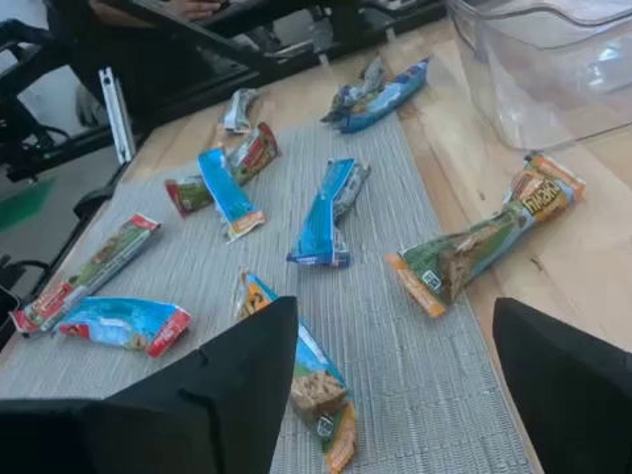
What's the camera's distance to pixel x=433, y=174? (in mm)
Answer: 344 millimeters
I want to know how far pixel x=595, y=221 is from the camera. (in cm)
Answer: 24.4 centimeters
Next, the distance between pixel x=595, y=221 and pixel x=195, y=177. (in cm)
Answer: 35.7 centimeters
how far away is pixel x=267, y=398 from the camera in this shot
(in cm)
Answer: 8.3 centimeters
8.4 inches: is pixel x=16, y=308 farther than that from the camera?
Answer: yes
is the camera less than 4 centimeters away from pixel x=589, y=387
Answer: no
